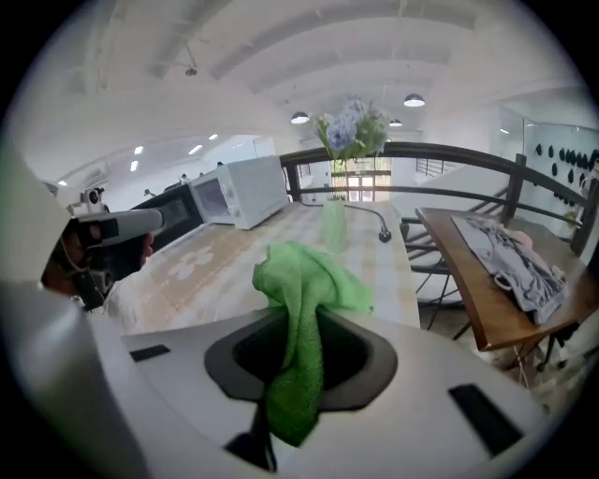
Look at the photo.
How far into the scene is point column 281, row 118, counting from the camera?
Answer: 3.904 m.
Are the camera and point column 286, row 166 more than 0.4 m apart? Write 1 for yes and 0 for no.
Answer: 1
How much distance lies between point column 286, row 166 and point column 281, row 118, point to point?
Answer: 4.784 m.
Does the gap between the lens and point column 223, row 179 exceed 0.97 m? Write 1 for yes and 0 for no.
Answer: 0
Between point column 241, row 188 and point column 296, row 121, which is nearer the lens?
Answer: Point column 241, row 188.
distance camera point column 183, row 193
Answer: 0.583 m.
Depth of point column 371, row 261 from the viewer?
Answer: 0.289 m.
